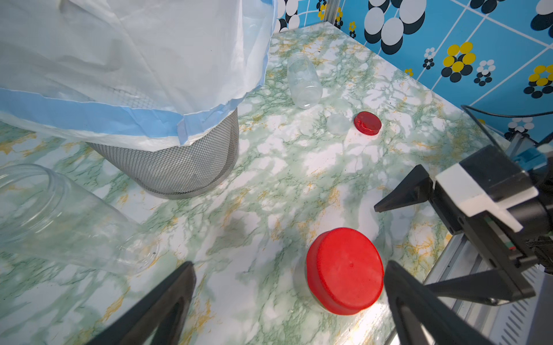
**Compared with the spot now at the image centre, does the white plastic bag @ (125, 73) slip out of the picture later or earlier when the camera turns right?
A. earlier B. later**
A. earlier

**Suppose the picture were reflected as in a mirror. Where would the jar @ (60, 224) sit relative to the gripper, right or left?
A. left B. right**
B. right

